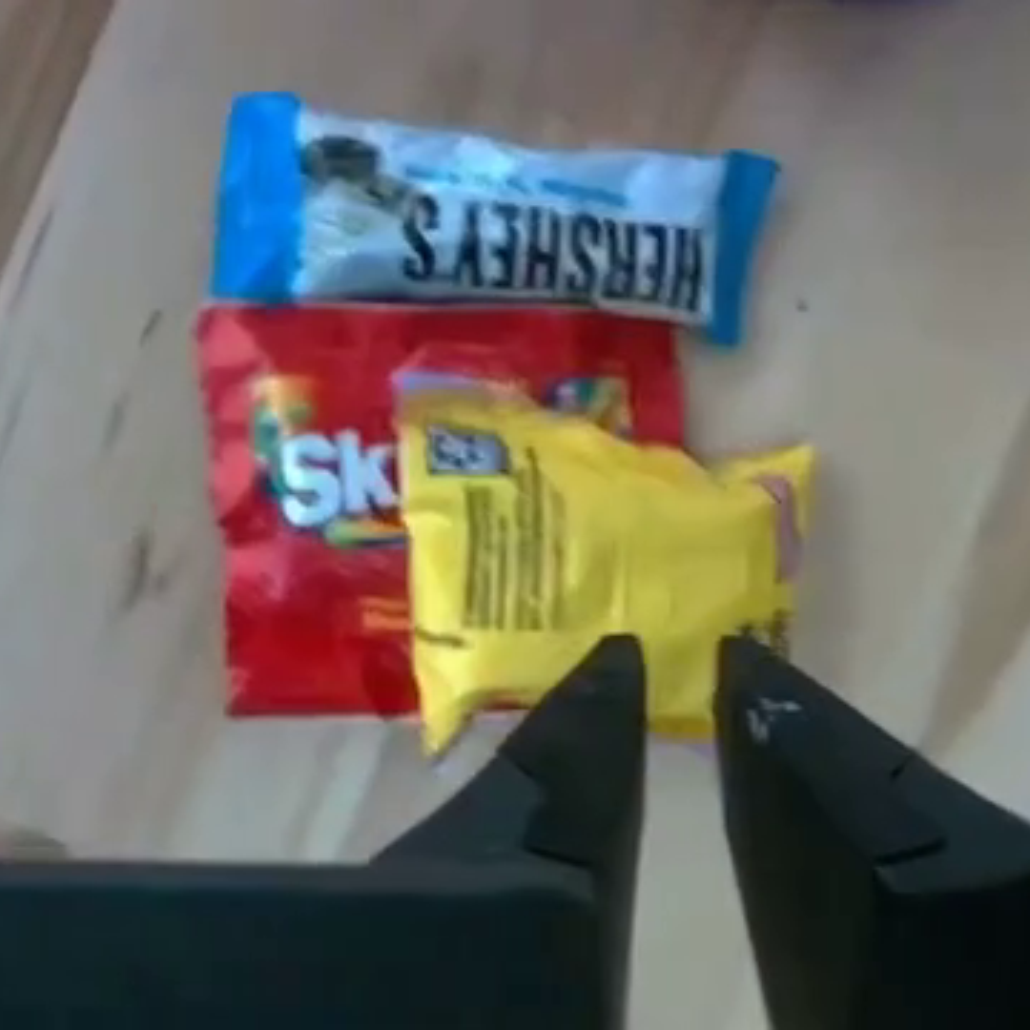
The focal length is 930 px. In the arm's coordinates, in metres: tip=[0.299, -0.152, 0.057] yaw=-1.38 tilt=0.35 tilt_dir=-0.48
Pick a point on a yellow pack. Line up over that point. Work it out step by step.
Yellow pack: at (585, 559)
Going straight down, the gripper lands at: (615, 625)
Offset right in the image: about -0.005 m
Offset up in the image: about 0.010 m
Image right, in the arm's axes = (cos(yaw), sin(yaw)) = (cos(-1.38), sin(-1.38)) = (0.190, -0.982)
Image up, in the arm's axes = (-sin(yaw), cos(yaw)) = (0.982, 0.190)
Move = offset right * image right + offset up * image up = -0.005 * (0.190, -0.982) + 0.010 * (0.982, 0.190) = (0.009, 0.007) m
Target = tip + move = (0.299, -0.152) + (0.009, 0.007) = (0.308, -0.145) m
Length of the move = sqrt(0.009^2 + 0.007^2) = 0.011 m
Lined up to begin with (within 0.02 m)? 0.011 < 0.02, so yes
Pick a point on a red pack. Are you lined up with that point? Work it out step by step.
Red pack: at (301, 573)
Going straight down, the gripper lands at: (615, 625)
Offset right in the image: about -0.049 m
Offset up in the image: about 0.008 m
Image right, in the arm's axes = (cos(yaw), sin(yaw)) = (cos(-1.38), sin(-1.38)) = (0.190, -0.982)
Image up, in the arm's axes = (-sin(yaw), cos(yaw)) = (0.982, 0.190)
Move = offset right * image right + offset up * image up = -0.049 * (0.190, -0.982) + 0.008 * (0.982, 0.190) = (-0.001, 0.050) m
Target = tip + move = (0.299, -0.152) + (-0.001, 0.050) = (0.298, -0.102) m
Length of the move = sqrt((-0.001)^2 + 0.050^2) = 0.050 m
Lined up (within 0.02 m)? 0.050 >= 0.02, so no
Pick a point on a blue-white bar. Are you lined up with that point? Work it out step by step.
Blue-white bar: at (499, 244)
Going straight down, the gripper lands at: (615, 625)
Offset right in the image: about -0.017 m
Offset up in the image: about 0.061 m
Image right, in the arm's axes = (cos(yaw), sin(yaw)) = (cos(-1.38), sin(-1.38)) = (0.190, -0.982)
Image up, in the arm's axes = (-sin(yaw), cos(yaw)) = (0.982, 0.190)
Move = offset right * image right + offset up * image up = -0.017 * (0.190, -0.982) + 0.061 * (0.982, 0.190) = (0.057, 0.028) m
Target = tip + move = (0.299, -0.152) + (0.057, 0.028) = (0.356, -0.124) m
Length of the move = sqrt(0.057^2 + 0.028^2) = 0.064 m
Lined up (within 0.02 m)? 0.064 >= 0.02, so no
